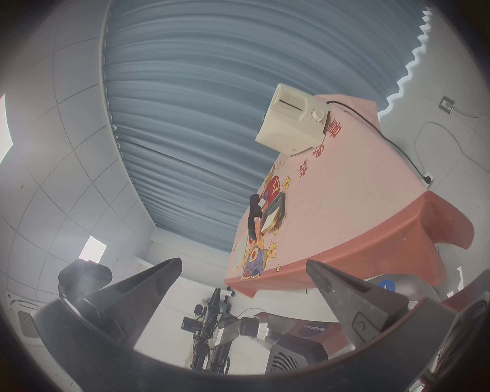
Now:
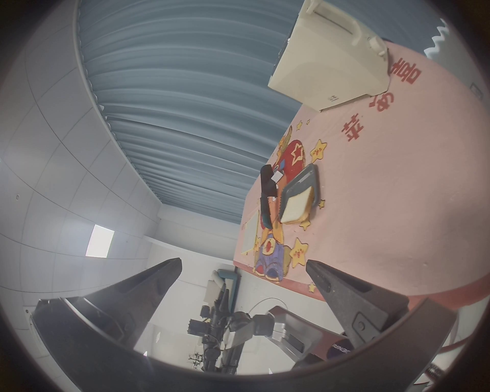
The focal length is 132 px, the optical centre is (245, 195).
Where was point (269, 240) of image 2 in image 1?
[254, 250]
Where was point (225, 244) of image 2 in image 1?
[216, 272]
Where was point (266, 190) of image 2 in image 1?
[253, 212]
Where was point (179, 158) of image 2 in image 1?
[179, 184]
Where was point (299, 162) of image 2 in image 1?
[276, 192]
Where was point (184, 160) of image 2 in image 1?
[183, 187]
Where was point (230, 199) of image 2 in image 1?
[223, 227]
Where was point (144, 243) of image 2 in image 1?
[133, 264]
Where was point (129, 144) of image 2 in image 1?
[134, 165]
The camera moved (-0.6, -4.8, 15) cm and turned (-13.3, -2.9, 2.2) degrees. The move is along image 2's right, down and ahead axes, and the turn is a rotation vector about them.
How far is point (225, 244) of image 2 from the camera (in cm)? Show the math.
In image 1: (216, 272)
Lens distortion: too large to triangulate
Depth ≈ 372.7 cm
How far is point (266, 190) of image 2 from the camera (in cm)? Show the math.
In image 1: (253, 212)
Lens distortion: small
With the camera's turn undone = (253, 212) rotated by (13.3, 2.9, -2.2) degrees = (260, 181)
Parallax in y = 181 − 190 = -9 px, too small to triangulate
Depth ≈ 45.6 cm
